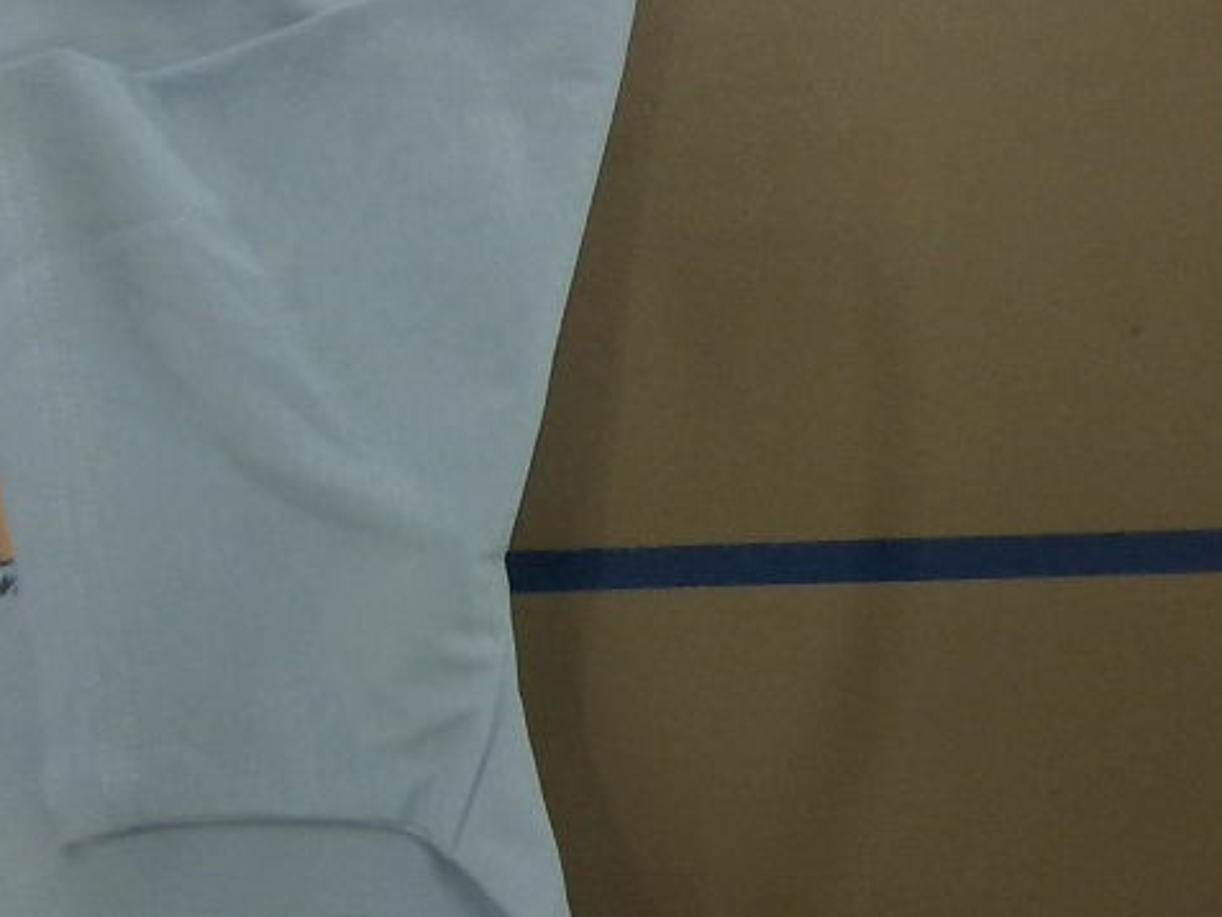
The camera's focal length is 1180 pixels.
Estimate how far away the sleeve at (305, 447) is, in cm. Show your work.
Physical span ≈ 18.7 cm
Opposite edges: (299, 22), (311, 826)
Span in the image = √((311 − 299)² + (826 − 22)²) = 804 px
Depth = focal length × physical span ÷ span in the image = 1180 × 18.7 ÷ 804 = 27.4 cm
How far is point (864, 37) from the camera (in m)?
0.286
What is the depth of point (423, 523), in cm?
26.9
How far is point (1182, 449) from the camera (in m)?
0.276
